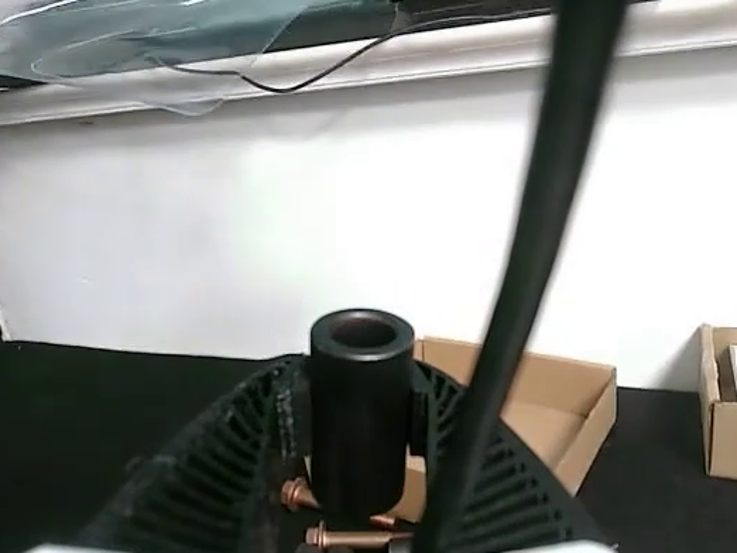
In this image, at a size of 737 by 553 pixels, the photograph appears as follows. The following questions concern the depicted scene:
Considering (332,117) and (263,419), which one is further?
(332,117)

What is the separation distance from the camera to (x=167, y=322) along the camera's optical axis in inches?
24.97

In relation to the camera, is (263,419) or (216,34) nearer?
(263,419)

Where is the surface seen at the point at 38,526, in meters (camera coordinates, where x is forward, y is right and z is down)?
(0.419, -0.215, 0.163)

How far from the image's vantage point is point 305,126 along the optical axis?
0.52 metres

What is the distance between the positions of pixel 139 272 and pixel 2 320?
211mm

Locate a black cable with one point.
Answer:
(540, 256)

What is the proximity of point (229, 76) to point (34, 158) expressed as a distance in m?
0.26

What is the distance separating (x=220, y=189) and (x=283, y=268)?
0.09 metres

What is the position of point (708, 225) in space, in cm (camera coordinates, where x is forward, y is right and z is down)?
(44.4, 23.3, -3.5)

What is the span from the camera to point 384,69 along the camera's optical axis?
1.496 feet

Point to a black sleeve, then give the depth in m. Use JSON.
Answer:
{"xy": [359, 395], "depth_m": 0.118}

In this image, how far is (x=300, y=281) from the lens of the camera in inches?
22.39

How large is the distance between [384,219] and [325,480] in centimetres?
40.5

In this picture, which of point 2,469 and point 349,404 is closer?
point 349,404

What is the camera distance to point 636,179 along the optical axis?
17.70 inches

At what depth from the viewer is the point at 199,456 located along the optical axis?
9.6cm

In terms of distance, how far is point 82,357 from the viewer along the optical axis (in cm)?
68.7

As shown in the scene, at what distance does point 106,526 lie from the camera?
3.22 inches

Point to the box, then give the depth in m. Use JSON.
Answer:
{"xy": [540, 411], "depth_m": 0.472}
